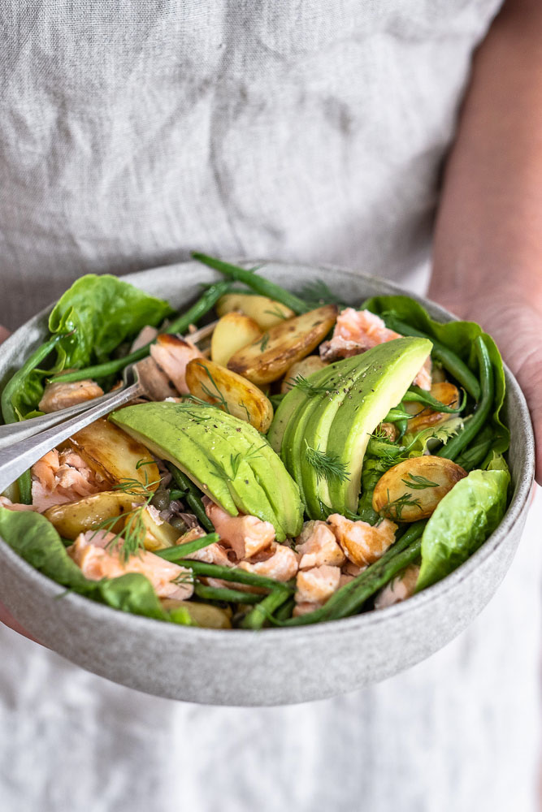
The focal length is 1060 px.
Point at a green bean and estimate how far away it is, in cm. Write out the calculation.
Pixel: (145, 350)
Endpoints: (64, 382), (228, 288)
Apparent size = sqrt((228 - 64)**2 + (382 - 288)**2) = 189 px
Actual size ~ 9.1 cm
Depth = focal length * actual size / apparent size = 1060 * 9.1 / 189 = 51.0 cm
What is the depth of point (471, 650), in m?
0.605
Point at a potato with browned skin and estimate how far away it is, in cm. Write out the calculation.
Pixel: (283, 346)
Endpoints: (237, 373), (337, 311)
Apparent size = sqrt((337 - 237)**2 + (373 - 311)**2) = 118 px
Actual size ~ 5.3 cm
Depth = focal length * actual size / apparent size = 1060 * 5.3 / 118 = 47.6 cm
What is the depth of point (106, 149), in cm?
48.7
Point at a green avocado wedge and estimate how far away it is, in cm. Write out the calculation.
Pixel: (218, 459)
Endpoints: (127, 406), (301, 513)
Apparent size = sqrt((301 - 127)**2 + (513 - 406)**2) = 204 px
Actual size ~ 8.0 cm
Depth = focal length * actual size / apparent size = 1060 * 8.0 / 204 = 41.6 cm
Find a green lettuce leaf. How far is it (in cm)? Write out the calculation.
Pixel: (457, 344)
Endpoints: (400, 295), (509, 443)
Apparent size = sqrt((509 - 400)**2 + (443 - 295)**2) = 184 px
Actual size ~ 8.5 cm
Depth = focal length * actual size / apparent size = 1060 * 8.5 / 184 = 49.0 cm
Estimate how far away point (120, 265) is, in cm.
53.4
